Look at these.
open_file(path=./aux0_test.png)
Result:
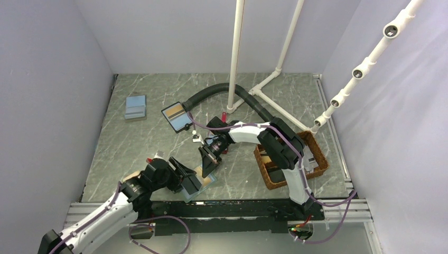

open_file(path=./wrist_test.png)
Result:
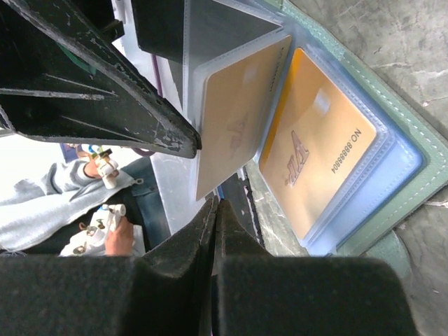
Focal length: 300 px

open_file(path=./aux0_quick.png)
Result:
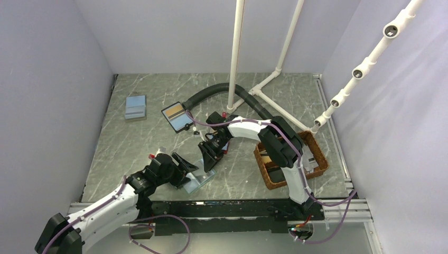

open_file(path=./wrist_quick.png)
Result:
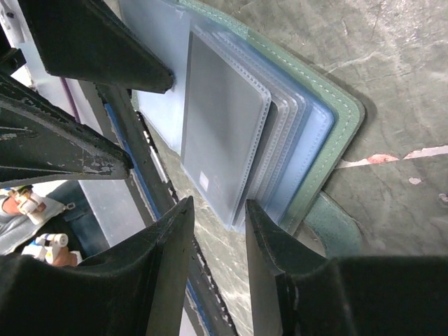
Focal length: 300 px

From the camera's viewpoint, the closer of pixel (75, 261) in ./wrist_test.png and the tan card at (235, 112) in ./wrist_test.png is pixel (75, 261) in ./wrist_test.png.
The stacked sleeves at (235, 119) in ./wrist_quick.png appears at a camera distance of 12.7 centimeters.
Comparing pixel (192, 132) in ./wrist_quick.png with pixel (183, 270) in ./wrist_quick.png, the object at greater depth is pixel (192, 132) in ./wrist_quick.png.
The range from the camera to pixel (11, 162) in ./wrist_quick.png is 12.5 centimeters.
